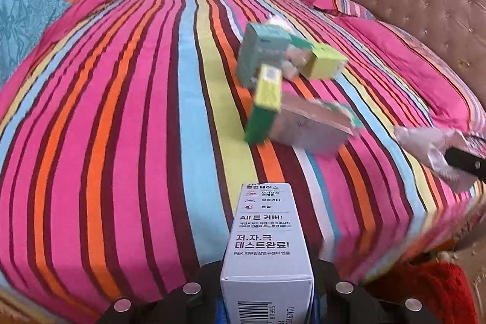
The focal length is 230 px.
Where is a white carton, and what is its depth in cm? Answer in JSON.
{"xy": [266, 271], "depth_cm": 6.9}
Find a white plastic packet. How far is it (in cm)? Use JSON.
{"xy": [427, 145], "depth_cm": 17.4}
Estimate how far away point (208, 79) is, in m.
0.281
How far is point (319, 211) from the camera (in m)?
0.221
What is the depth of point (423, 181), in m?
0.299
